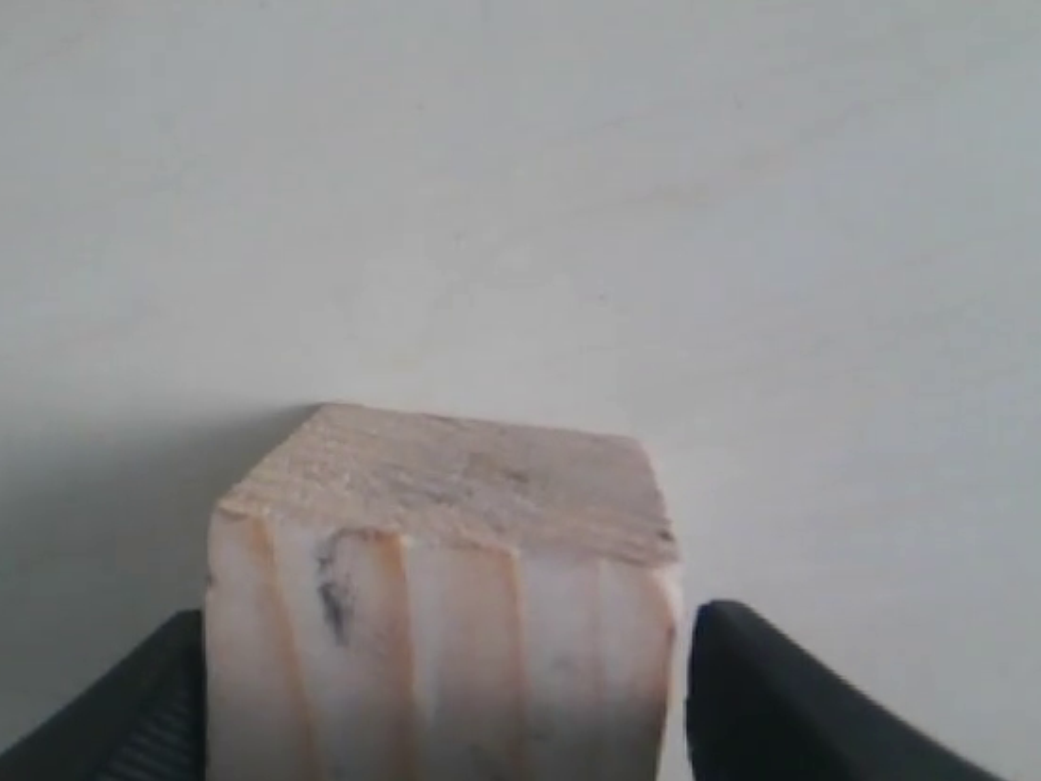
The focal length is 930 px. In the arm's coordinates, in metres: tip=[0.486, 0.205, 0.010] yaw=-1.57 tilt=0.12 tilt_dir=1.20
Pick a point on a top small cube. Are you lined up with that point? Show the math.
Top small cube: pixel (434, 480)
Spot straight below the gripper: (461, 677)
Gap right in the picture ≈ -0.005 m
Gap up in the picture ≈ 0.025 m
Picture right, in the arm's axes = (cos(yaw), sin(yaw)) = (cos(-1.57), sin(-1.57)) = (0.001, -1.000)
Picture up, in the arm's axes = (-sin(yaw), cos(yaw)) = (1.000, 0.001)
Move = gap right × picture right + gap up × picture up = -0.005 × (0.001, -1.000) + 0.025 × (1.000, 0.001) = (0.025, 0.005) m
Target = tip + move = (0.486, 0.205) + (0.025, 0.005) = (0.511, 0.210) m
Distance to move = √(0.025² + 0.005²) = 0.025 m
Lined up (within 0.02 m)? 0.025 ≥ 0.02, so no
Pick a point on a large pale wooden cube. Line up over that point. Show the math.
Large pale wooden cube: pixel (442, 604)
Spot straight below the gripper: (461, 677)
Gap right in the picture ≈ -0.001 m
Gap up in the picture ≈ 0.021 m
Picture right, in the arm's axes = (cos(yaw), sin(yaw)) = (cos(-1.57), sin(-1.57)) = (0.001, -1.000)
Picture up, in the arm's axes = (-sin(yaw), cos(yaw)) = (1.000, 0.001)
Move = gap right × picture right + gap up × picture up = -0.001 × (0.001, -1.000) + 0.021 × (1.000, 0.001) = (0.021, 0.001) m
Target = tip + move = (0.486, 0.205) + (0.021, 0.001) = (0.507, 0.206) m
Distance to move = √(0.021² + 0.001²) = 0.021 m
Lined up to begin with (within 0.02 m)? 0.021 ≥ 0.02, so no
